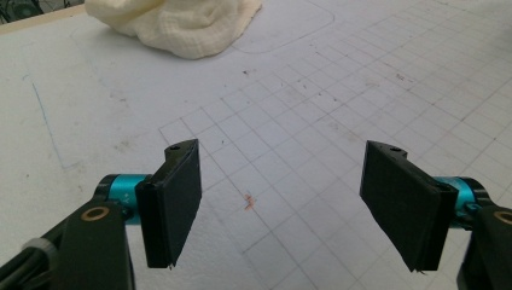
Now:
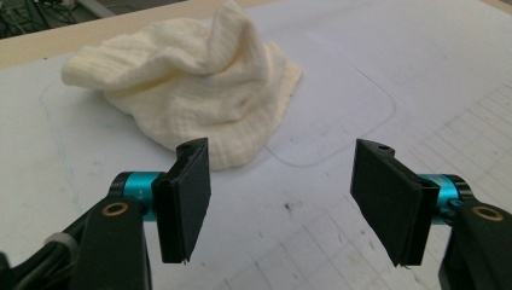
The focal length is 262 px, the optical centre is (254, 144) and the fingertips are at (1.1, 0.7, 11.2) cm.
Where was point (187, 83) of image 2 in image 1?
[170, 1]
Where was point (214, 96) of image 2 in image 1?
[189, 8]
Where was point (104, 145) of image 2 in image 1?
[117, 54]
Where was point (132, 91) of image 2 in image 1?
[133, 15]
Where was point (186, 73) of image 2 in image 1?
out of view
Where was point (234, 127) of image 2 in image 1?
[205, 29]
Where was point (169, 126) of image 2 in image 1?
[160, 30]
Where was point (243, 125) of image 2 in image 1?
[212, 27]
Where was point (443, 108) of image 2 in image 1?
[374, 15]
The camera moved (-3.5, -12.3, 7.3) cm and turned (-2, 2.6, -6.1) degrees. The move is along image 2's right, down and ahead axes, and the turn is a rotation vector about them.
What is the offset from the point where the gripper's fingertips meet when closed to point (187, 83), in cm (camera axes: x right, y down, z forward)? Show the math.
In image 1: (170, 1)
Lens distortion: small
Without the rotation = (170, 1) rotated by (2, -2.6, 6.1) degrees = (172, -22)
Parallax in y = -22 - 83 = -105 px
Pixels from centre = -22 - 144 = -166 px
Depth = (focal length * move down - pixels from centre * move ahead) / parallax = (262 * (-12.3) - (-166) * 7.3) / (-105) = (-3222.6 - (-1211.8)) / (-105) = -2010.8 / (-105) = 19.2 cm
Right of the camera = (x - centre x) * depth / focal length = (187 - 254) * 19.2 / 262 = -4.9 cm
Down from the camera = (y - centre y) * depth / focal length = (83 - 144) * 19.2 / 262 = -4.5 cm
Offset = (right, down, depth) - fingertips = (-4.9, -4.5, 19.2) - (1.1, 0.7, 11.2) = (-6.0, -5.2, 8.0) cm
Between the fingers? no
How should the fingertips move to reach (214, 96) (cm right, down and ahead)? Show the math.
In image 1: (189, 8)
Lens distortion: small
Without the rotation = (189, 8) rotated by (2, -2.6, 6.1) degrees = (191, -12)
Parallax in y = -12 - 96 = -108 px
Pixels from centre = -12 - 144 = -156 px
Depth = (focal length * move down - pixels from centre * move ahead) / parallax = (262 * (-12.3) - (-156) * 7.3) / (-108) = (-3222.6 - (-1138.8)) / (-108) = -2083.8 / (-108) = 19.3 cm
Right of the camera = (x - centre x) * depth / focal length = (214 - 254) * 19.3 / 262 = -2.9 cm
Down from the camera = (y - centre y) * depth / focal length = (96 - 144) * 19.3 / 262 = -3.5 cm
Offset = (right, down, depth) - fingertips = (-2.9, -3.5, 19.3) - (1.1, 0.7, 11.2) = (-4.0, -4.2, 8.1) cm
Between the fingers? no
